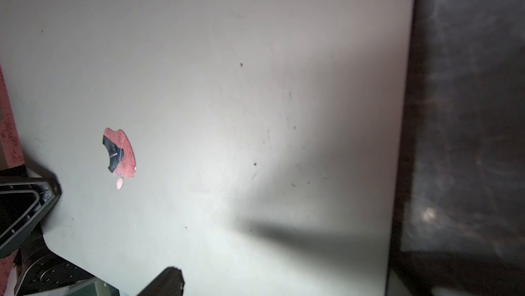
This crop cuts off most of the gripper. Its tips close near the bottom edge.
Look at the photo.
Are my finger tips less than 10 cm off from the lid at (219,104)?

Yes.

